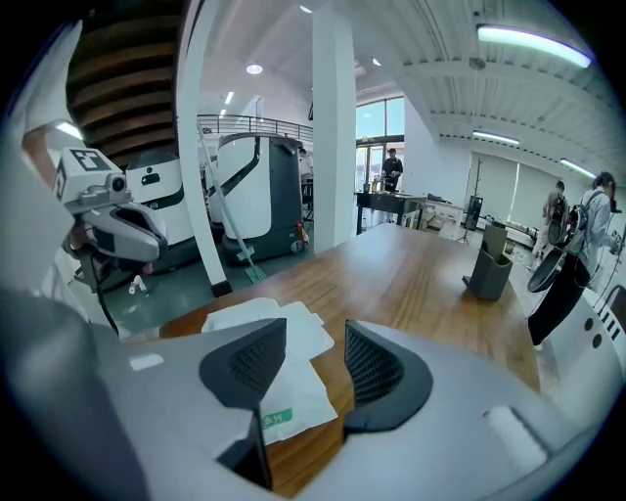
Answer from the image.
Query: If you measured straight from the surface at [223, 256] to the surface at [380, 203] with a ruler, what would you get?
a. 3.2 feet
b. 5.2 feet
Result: b
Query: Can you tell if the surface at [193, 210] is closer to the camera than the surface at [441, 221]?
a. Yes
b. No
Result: a
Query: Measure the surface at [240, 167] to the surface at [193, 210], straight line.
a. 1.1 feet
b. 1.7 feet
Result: b
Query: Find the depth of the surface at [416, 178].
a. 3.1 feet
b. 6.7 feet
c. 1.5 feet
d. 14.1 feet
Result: d
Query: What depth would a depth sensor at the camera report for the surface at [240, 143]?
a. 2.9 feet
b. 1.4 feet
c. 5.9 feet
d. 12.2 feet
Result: a
